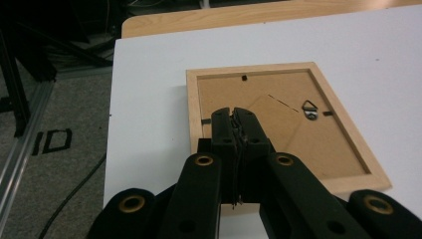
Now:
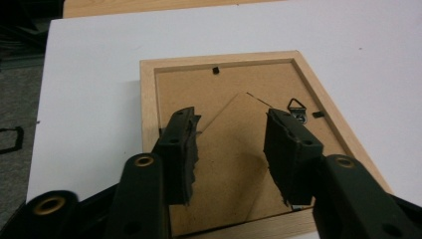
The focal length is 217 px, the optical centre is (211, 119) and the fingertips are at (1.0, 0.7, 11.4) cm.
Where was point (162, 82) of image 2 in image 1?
[203, 86]
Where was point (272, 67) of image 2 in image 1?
[290, 75]
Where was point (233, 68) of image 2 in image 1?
[258, 76]
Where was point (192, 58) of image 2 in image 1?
[226, 68]
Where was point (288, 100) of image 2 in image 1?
[302, 101]
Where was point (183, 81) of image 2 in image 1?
[219, 85]
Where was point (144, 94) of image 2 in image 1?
[190, 95]
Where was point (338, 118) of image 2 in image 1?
[344, 116]
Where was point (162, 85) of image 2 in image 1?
[203, 88]
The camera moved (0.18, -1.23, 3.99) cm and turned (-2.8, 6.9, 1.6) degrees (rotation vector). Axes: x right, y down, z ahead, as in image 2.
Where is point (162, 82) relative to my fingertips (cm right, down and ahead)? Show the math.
In image 1: (203, 86)
Lens distortion: small
Without the rotation = (203, 86) rotated by (2.8, -6.9, -1.6) degrees = (175, 75)
Parallax in x = 175 - 162 = 13 px
Pixels from centre = 175 - 211 = -36 px
Depth = (focal length · move right - pixels from centre · move ahead) / parallax = (217 · 0.18 - (-36) · 3.99) / 13 = (39.06 - (-143.64)) / 13 = 182.7 / 13 = 14.1 cm
Right of the camera = (x - centre x) · depth / focal length = (162 - 211) · 14.1 / 217 = -3.2 cm
Down from the camera = (y - centre y) · depth / focal length = (82 - 119) · 14.1 / 217 = -2.4 cm
From the fingertips = (right, down, depth) - fingertips = (-3.2, -2.4, 14.1) - (1.0, 0.7, 11.4) = (-4.2, -3.1, 2.7) cm
Would closing now pinch that exact spot? no
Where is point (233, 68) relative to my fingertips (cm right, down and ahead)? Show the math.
In image 1: (258, 76)
Lens distortion: small
Without the rotation = (258, 76) rotated by (2.8, -6.9, -1.6) degrees = (230, 65)
Parallax in x = 230 - 233 = -3 px, too small to triangulate
Depth ≈ 15.4 cm
Right of the camera = (x - centre x) · depth / focal length = (233 - 211) · 15.4 / 217 = 1.6 cm
Down from the camera = (y - centre y) · depth / focal length = (68 - 119) · 15.4 / 217 = -3.6 cm
From the fingertips = (right, down, depth) - fingertips = (1.6, -3.6, 15.4) - (1.0, 0.7, 11.4) = (0.6, -4.3, 4.0) cm
Would closing now pinch that exact spot? no
